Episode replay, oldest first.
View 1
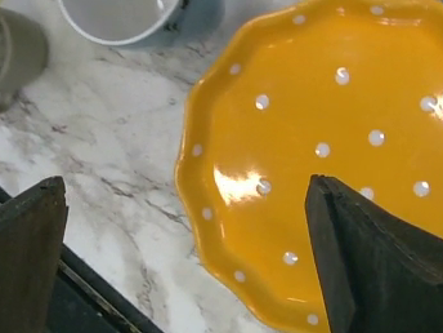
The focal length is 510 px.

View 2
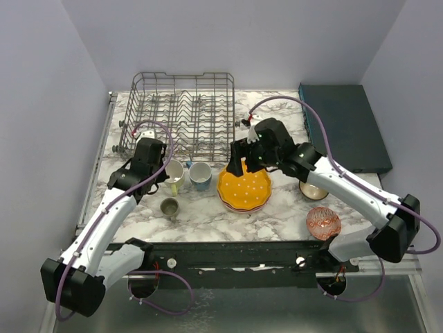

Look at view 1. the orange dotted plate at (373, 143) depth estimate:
280 mm
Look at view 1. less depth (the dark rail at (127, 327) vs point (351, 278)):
point (351, 278)
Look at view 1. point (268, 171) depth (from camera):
301 mm
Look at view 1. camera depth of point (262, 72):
294 mm
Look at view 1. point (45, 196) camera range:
130 mm
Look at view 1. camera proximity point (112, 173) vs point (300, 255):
point (300, 255)
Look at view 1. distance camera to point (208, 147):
308 mm
